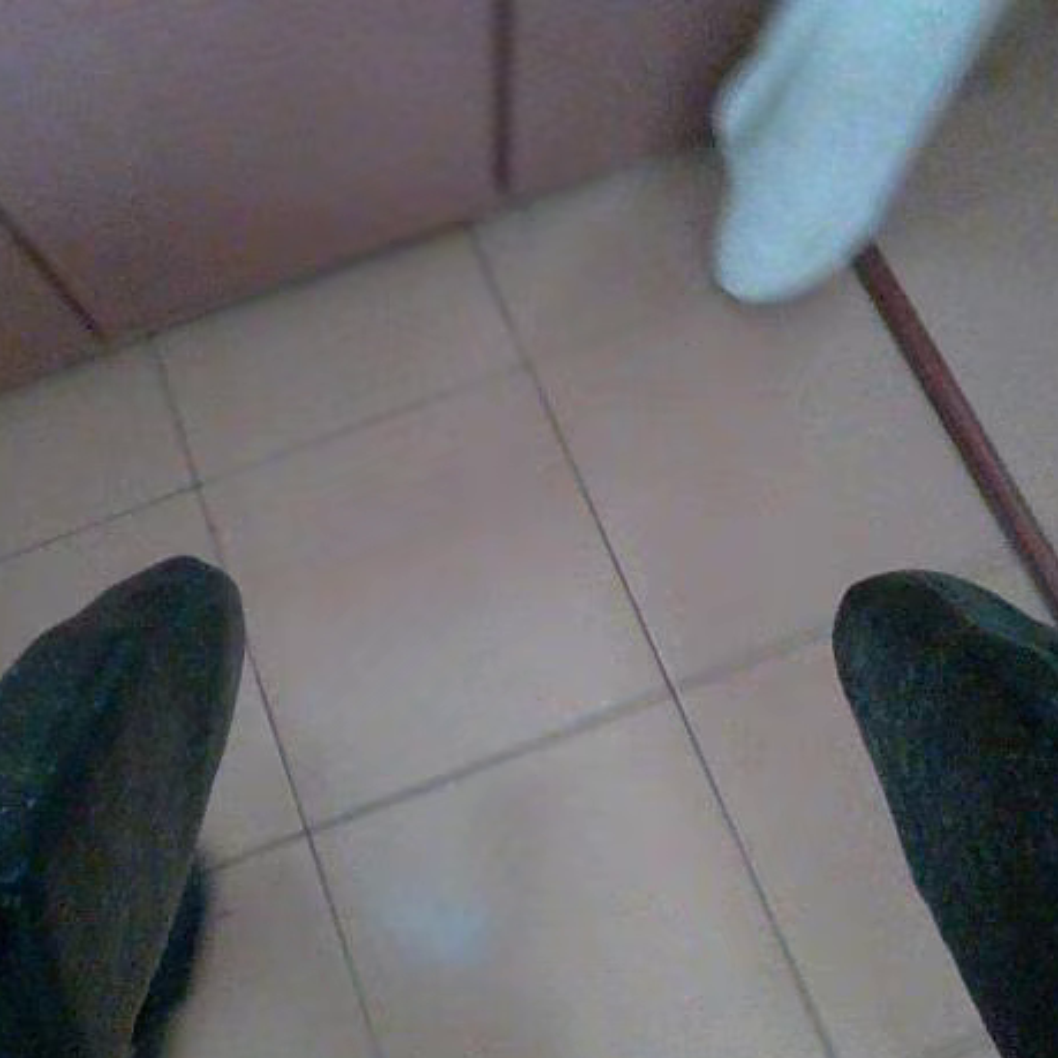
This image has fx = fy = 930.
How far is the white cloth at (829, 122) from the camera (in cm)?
63.9
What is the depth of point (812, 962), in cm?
64.7
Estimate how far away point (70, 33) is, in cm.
50.5
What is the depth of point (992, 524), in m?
0.728
